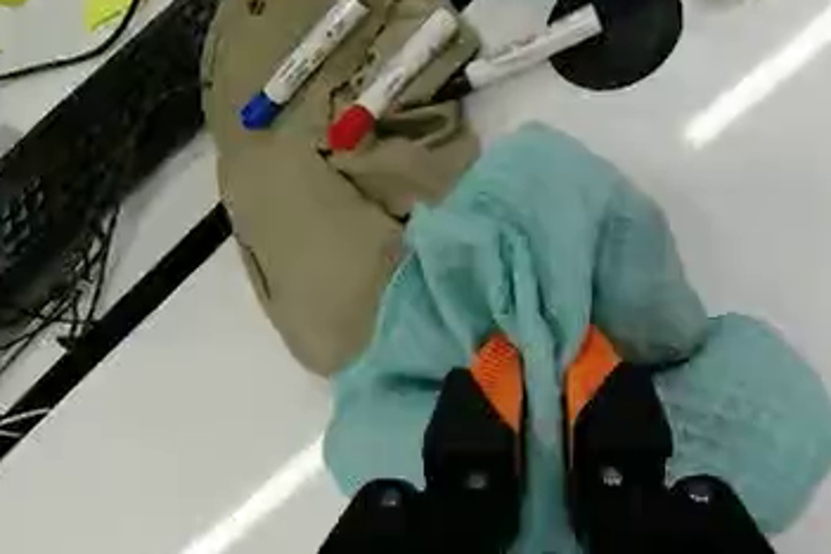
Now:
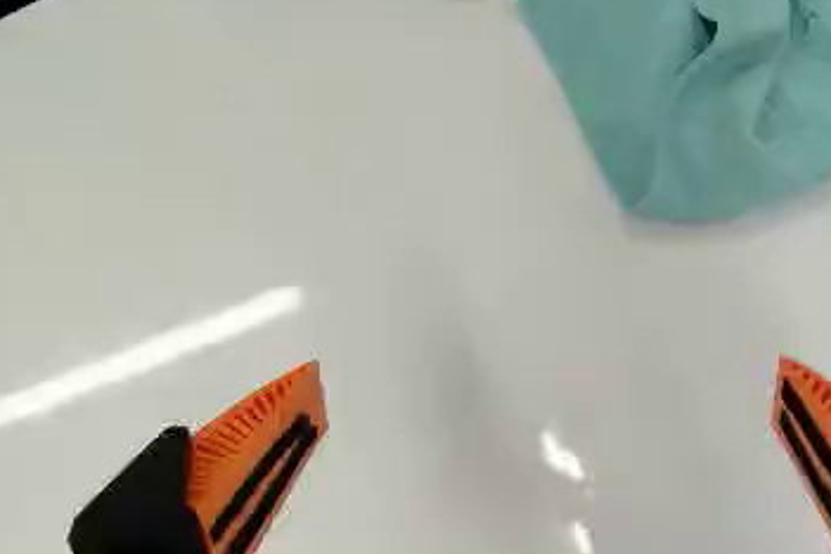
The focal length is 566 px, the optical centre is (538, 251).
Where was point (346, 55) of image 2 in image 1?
[253, 501]
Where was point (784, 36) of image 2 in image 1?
hidden
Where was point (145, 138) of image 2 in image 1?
out of view
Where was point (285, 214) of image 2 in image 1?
out of view
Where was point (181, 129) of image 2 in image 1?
out of view
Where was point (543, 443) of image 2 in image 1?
out of view
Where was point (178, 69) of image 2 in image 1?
[114, 540]
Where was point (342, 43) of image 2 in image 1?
[246, 487]
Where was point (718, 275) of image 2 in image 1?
out of view
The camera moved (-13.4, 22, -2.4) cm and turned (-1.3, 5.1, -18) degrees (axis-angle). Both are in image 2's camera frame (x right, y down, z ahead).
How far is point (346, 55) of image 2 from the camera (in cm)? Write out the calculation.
Same point in image 1: (253, 501)
Lens distortion: small
Without the rotation = (253, 501) rotated by (1.3, -5.1, 18) degrees = (124, 387)
Disparity in y = 387 - 55 = 332 px
Pixels from centre = 387 - 251 = 136 px
Depth = (focal length * move down - pixels from centre * move ahead) / disparity = (566 * 22 - 136 * (-2.4)) / 332 = (12452 - (-326.4)) / 332 = 12778.4 / 332 = 38.5 cm
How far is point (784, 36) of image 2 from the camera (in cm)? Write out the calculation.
Same point in image 1: hidden, so can't triangulate
Estimated depth ~ 29.6 cm
